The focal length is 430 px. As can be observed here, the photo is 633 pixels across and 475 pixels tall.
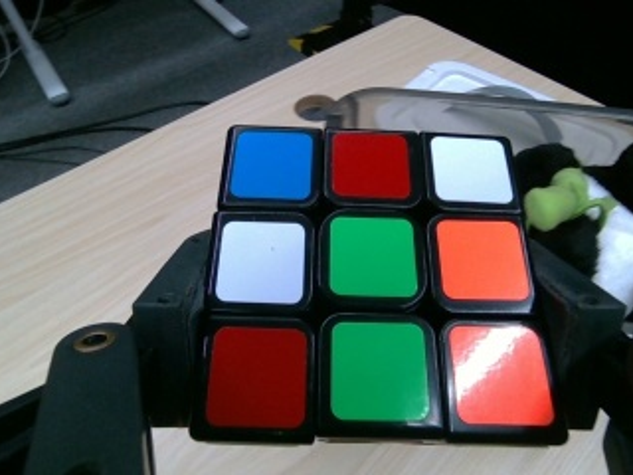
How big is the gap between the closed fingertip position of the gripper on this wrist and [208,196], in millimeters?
314

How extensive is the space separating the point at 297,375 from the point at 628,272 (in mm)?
223

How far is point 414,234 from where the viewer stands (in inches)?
3.37

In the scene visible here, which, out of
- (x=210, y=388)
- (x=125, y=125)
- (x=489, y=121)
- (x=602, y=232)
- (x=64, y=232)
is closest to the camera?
(x=210, y=388)

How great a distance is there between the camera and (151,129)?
1.43 metres

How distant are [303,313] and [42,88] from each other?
6.070ft

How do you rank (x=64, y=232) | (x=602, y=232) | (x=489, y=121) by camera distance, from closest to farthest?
(x=602, y=232), (x=489, y=121), (x=64, y=232)

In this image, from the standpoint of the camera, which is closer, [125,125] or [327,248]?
[327,248]

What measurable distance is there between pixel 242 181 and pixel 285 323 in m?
0.03

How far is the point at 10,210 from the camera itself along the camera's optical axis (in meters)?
0.40

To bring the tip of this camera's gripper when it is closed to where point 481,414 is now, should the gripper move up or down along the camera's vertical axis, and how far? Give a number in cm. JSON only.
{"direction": "down", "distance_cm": 2.2}

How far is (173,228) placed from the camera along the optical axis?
380 millimetres

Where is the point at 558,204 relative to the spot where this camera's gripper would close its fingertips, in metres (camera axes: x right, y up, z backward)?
(0.113, 0.024, -0.103)

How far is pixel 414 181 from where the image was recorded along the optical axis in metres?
0.09

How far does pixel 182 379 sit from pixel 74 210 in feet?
1.25

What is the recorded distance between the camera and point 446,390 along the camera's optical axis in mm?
73

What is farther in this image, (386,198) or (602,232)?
(602,232)

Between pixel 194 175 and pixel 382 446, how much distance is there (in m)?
0.29

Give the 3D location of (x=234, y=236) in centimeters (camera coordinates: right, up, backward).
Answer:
(-1.6, 0.0, -8.6)

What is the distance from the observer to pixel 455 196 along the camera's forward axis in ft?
0.29

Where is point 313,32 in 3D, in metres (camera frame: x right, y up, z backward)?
(-0.013, 0.863, -1.803)

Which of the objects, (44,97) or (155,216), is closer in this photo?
(155,216)

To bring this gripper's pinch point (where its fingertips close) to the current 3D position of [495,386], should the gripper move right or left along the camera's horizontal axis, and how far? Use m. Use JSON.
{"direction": "right", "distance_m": 0.020}

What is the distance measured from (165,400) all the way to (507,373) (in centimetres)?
5.9

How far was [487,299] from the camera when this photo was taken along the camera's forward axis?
7.9 cm

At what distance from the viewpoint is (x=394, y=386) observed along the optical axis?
7.2cm

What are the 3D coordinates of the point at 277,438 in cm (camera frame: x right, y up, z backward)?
(-0.6, -3.3, -7.0)
